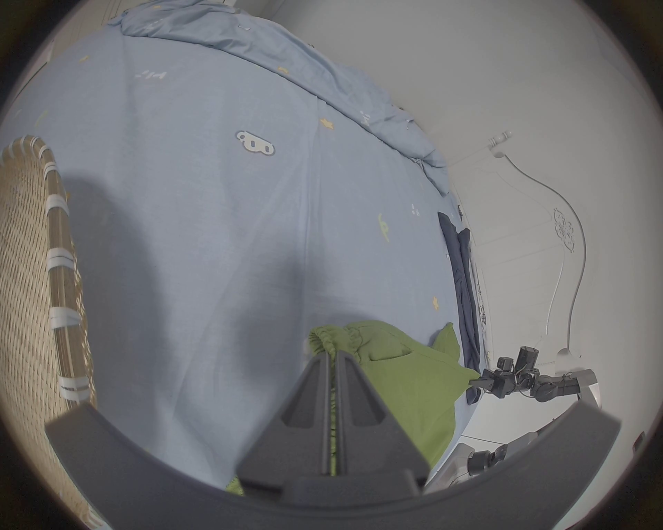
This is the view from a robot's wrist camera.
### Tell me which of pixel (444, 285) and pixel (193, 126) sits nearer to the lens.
pixel (193, 126)

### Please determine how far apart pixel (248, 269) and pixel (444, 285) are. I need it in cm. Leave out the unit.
48.0

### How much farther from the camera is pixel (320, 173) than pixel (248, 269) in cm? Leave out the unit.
9.4

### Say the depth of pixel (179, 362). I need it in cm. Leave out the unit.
9.3

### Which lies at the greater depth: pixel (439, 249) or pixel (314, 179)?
pixel (439, 249)

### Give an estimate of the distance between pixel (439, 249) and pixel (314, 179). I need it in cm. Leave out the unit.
42.7

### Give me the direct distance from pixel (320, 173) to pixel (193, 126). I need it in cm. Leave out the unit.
17.5

